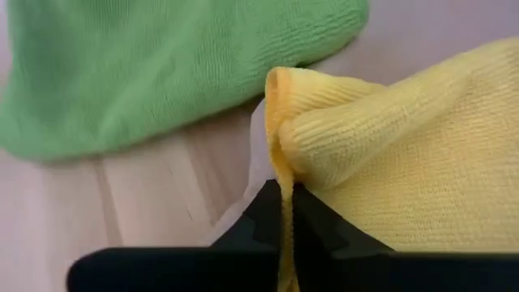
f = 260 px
The forward distance from the fingertips along the gripper's pointing direction to the yellow towel at pixel (388,154) is 15 millimetres.
The side of the gripper that the yellow towel at pixel (388,154) is on is the right.
The vertical component of the yellow towel at pixel (388,154)'s offset from the gripper axis, in the wrist image, is 11 millimetres up.
